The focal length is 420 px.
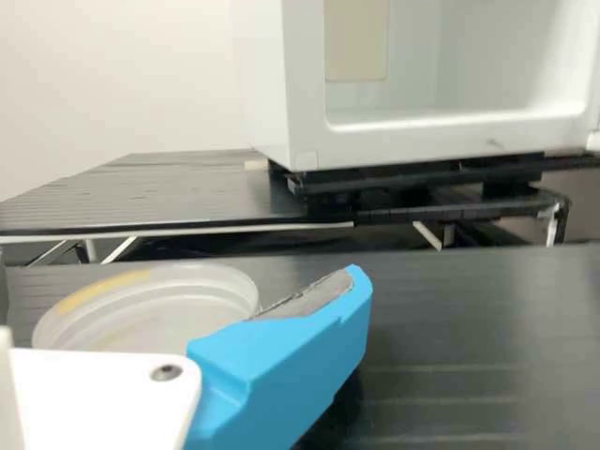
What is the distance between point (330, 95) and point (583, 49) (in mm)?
300

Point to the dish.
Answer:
(151,308)

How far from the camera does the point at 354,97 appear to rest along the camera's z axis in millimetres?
597

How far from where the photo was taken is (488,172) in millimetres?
392

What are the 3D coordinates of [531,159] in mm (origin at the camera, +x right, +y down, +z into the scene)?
(218, -61, 400)

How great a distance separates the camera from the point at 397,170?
38.7 cm

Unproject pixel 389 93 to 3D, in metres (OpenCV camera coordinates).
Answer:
(0.127, -0.185, 0.599)

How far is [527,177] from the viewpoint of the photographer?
39.8 cm

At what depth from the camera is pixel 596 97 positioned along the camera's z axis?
0.387 meters

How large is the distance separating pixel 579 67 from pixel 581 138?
0.064m

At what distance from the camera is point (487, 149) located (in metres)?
0.385

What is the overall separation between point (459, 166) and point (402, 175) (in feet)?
0.182

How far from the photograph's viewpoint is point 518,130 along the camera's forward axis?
386 mm

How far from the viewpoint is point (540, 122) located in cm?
39.0
